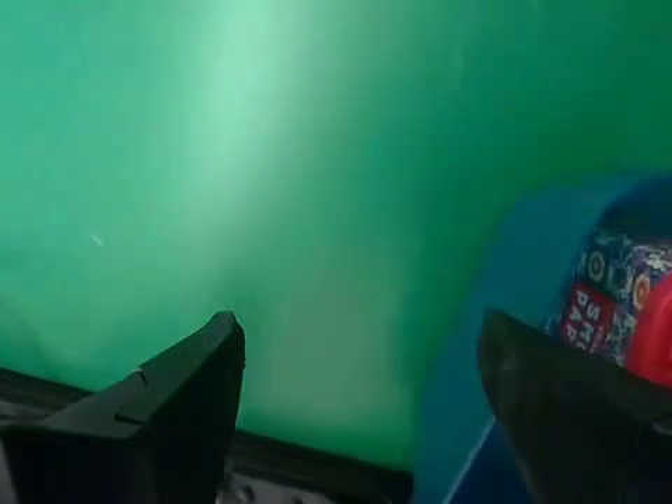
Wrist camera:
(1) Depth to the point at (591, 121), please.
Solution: 15.7 centimeters.
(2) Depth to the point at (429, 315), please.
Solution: 17.8 centimeters.
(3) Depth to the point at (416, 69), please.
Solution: 15.4 centimeters.
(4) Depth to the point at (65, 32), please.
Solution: 15.5 centimeters.
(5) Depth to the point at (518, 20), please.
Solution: 14.9 centimeters.
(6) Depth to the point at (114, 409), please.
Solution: 6.0 centimeters.
